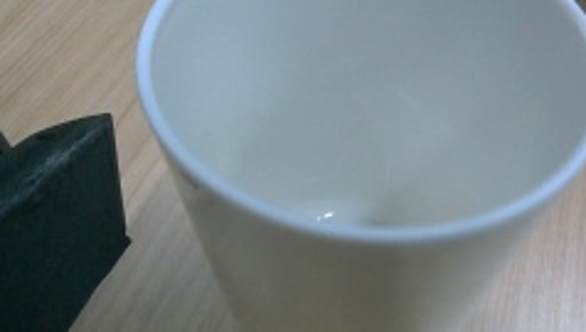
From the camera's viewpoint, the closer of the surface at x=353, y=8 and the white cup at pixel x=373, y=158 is the surface at x=353, y=8.
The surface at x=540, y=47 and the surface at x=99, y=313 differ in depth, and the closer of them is the surface at x=540, y=47.
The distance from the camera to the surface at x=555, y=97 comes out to 3.6 in.
